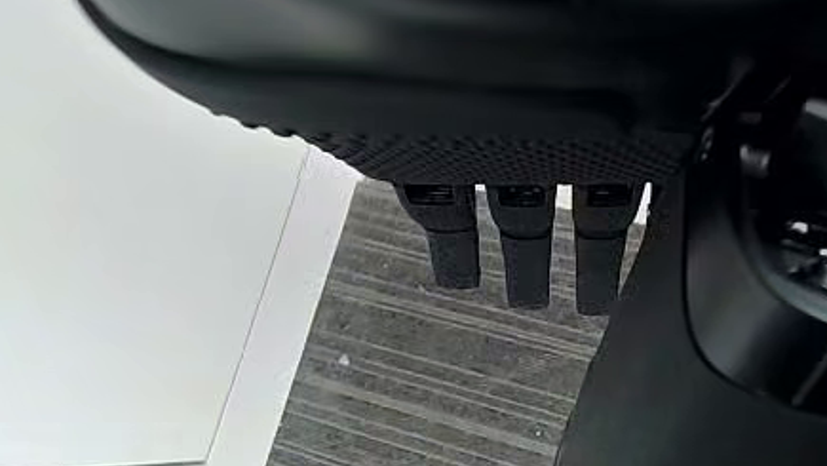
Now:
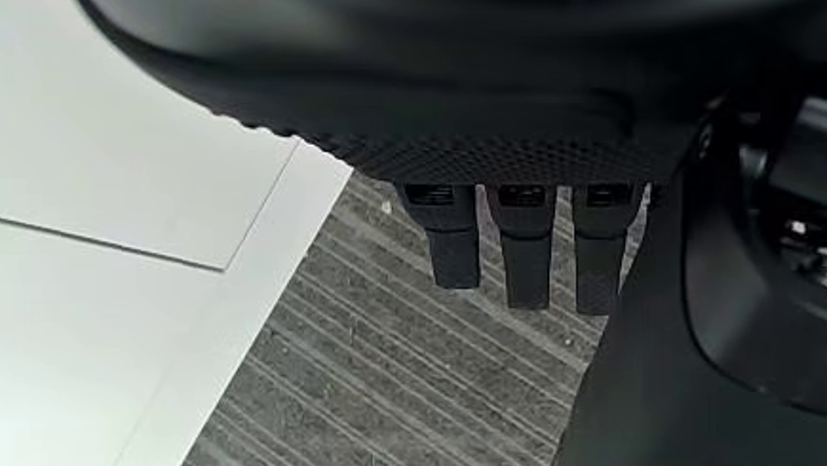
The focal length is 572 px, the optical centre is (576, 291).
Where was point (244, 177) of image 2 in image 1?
[205, 369]
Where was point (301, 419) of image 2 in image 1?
out of view
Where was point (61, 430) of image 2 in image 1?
out of view
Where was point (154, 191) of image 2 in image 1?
[124, 406]
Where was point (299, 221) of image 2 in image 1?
[267, 392]
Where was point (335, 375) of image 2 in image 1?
out of view
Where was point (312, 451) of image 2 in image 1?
out of view
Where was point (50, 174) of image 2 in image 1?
[25, 419]
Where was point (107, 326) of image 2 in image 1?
out of view
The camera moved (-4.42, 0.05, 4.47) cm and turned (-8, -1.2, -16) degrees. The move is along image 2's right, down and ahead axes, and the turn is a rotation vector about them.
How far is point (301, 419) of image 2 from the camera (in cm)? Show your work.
In image 1: out of view, so can't triangulate
Depth ≈ 61.4 cm
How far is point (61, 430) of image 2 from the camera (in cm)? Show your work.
In image 1: out of view, so can't triangulate
Depth ≈ 51.4 cm
